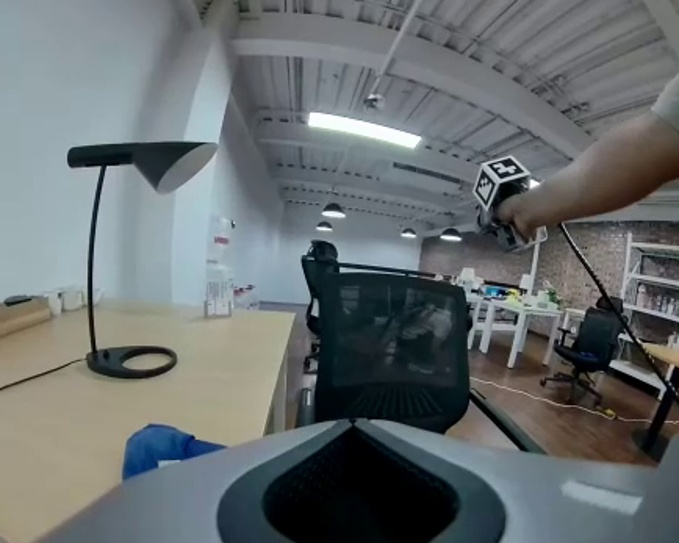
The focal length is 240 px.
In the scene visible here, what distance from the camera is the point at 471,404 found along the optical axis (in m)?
1.575

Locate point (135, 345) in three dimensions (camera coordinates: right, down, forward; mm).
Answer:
(-540, 174, 491)

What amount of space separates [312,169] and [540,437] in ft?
17.561

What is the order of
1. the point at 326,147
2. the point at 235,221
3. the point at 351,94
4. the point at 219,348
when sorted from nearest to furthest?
the point at 219,348, the point at 351,94, the point at 235,221, the point at 326,147

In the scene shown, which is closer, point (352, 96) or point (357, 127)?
point (357, 127)

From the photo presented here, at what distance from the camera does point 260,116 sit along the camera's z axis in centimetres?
306.6

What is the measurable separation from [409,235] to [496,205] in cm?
491.5

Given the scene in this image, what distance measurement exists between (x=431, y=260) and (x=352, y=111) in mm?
3527

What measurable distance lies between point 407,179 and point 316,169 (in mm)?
1886

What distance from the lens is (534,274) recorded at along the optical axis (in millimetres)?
4063

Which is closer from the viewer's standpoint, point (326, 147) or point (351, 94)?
point (351, 94)

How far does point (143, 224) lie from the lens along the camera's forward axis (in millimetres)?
1174

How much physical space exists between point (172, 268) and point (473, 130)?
3.678 meters

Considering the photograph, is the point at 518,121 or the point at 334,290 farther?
the point at 518,121

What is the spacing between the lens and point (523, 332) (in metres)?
2.791

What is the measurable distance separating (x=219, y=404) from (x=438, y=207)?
5.423m

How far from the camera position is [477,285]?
318.2cm

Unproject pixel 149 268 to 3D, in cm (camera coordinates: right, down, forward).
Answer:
(-111.9, -5.2, 119.5)

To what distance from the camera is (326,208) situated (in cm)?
479.0

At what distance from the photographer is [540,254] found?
13.183 feet

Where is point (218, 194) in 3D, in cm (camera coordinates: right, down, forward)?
(-129.7, -85.3, 239.5)

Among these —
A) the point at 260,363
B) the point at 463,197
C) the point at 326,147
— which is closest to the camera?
the point at 260,363

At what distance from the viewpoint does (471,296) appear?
2837 millimetres
